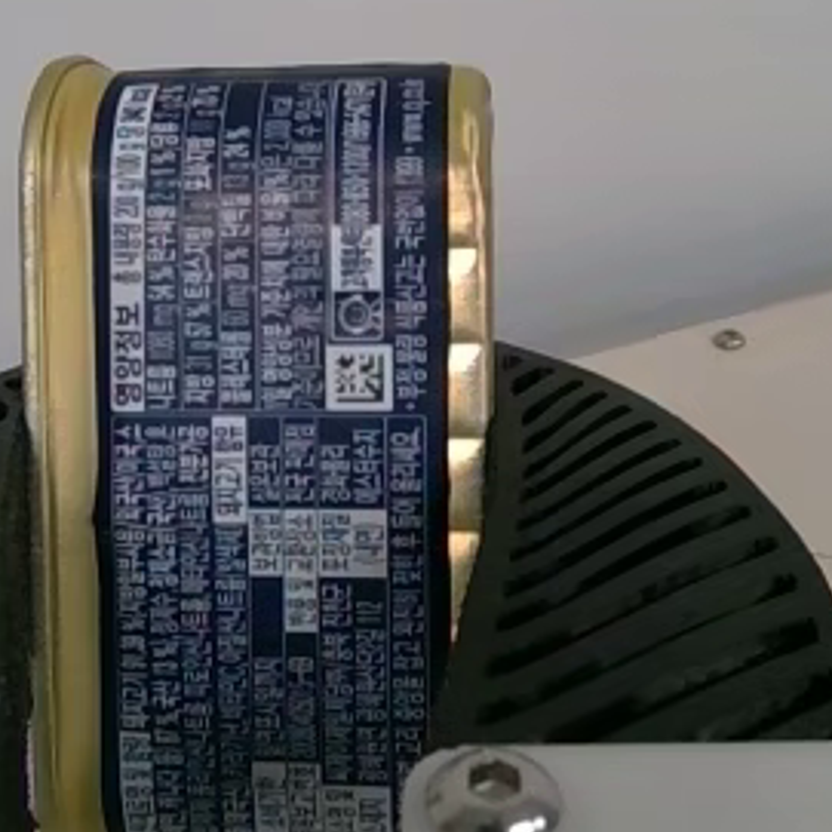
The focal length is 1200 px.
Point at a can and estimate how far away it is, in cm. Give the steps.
Position in the image: (271, 468)
Opposite edges: (32, 470), (483, 464)
Span in pixels = sqrt((483 - 32)**2 + (470 - 464)**2) = 451 px
True span ~ 4.3 cm
Depth = focal length * true span / span in pixels = 1200 * 4.3 / 451 = 11.4 cm
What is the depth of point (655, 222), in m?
0.57
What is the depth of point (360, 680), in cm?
11.3
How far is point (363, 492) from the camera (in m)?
0.11
